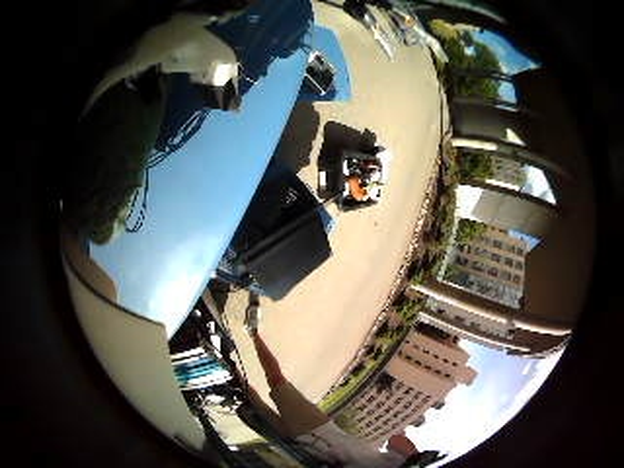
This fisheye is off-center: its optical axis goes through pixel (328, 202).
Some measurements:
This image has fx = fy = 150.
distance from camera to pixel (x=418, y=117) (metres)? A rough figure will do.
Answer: 2.49 metres
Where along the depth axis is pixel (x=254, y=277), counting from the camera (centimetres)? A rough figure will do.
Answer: 47 centimetres
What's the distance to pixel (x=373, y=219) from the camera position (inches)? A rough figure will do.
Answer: 76 inches
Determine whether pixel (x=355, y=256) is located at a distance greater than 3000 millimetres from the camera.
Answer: No
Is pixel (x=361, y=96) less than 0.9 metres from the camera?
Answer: No
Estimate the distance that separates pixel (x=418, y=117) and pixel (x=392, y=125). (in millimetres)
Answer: 1487 millimetres
